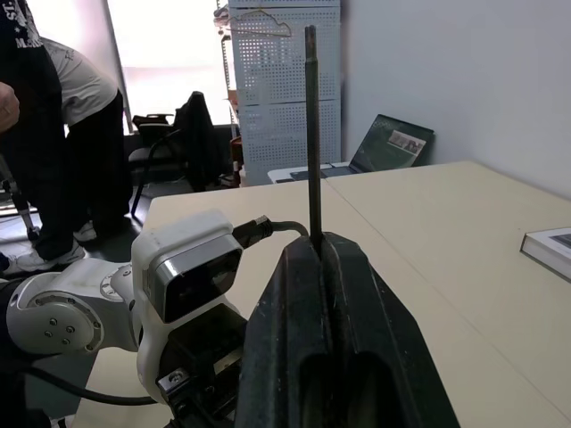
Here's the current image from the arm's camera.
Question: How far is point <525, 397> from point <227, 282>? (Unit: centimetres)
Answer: ~26.8 centimetres

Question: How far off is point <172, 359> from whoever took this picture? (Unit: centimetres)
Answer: ~18.4 centimetres

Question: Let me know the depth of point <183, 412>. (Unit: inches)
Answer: ~6.4 inches

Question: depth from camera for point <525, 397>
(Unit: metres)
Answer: ~0.280 metres

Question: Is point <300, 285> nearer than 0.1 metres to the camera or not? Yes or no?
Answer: yes

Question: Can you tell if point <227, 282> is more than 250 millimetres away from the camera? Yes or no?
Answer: no

